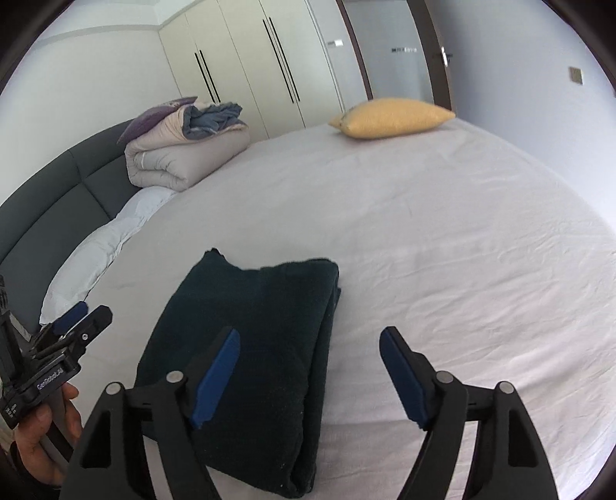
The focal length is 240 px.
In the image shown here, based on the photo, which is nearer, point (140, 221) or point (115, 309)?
point (115, 309)

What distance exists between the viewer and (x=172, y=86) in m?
1.645

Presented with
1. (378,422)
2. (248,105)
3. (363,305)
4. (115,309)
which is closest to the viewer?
(378,422)

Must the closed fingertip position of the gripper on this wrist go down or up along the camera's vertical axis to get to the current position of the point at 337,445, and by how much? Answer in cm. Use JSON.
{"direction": "down", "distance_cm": 11.3}

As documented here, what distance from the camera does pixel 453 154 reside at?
0.500m

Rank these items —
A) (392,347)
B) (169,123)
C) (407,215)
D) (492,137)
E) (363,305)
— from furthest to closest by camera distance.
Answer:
(169,123), (492,137), (407,215), (363,305), (392,347)

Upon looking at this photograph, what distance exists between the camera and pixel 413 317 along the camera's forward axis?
0.227 m

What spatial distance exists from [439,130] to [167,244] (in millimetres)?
1012

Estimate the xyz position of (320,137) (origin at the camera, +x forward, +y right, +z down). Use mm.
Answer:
(1022, 53, -628)

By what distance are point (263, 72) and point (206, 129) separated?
1299 millimetres

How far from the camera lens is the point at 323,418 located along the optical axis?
0.587ft

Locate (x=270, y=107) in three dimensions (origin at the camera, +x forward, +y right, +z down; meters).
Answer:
(1.948, -0.381, -1.588)

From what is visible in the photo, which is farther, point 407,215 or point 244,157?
point 244,157

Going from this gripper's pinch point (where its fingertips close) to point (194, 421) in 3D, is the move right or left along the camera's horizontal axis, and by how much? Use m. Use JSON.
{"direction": "left", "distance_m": 0.037}

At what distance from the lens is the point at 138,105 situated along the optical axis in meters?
1.304

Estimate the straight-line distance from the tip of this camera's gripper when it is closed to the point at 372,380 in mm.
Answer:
107

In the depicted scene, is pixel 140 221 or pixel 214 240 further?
pixel 140 221

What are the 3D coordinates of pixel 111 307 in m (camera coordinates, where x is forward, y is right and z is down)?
(0.456, -0.517, 0.106)

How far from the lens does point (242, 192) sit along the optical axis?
27.72 inches

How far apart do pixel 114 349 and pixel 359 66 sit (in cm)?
310.0

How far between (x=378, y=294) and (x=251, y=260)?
0.756 feet

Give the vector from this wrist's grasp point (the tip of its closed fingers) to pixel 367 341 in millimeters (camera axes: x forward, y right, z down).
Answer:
(96, 57, 38)

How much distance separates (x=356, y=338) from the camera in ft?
0.761

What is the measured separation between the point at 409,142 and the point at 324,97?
172.2 centimetres

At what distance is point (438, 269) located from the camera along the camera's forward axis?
0.854 feet

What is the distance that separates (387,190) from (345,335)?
1.083 ft

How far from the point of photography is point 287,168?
2.477ft
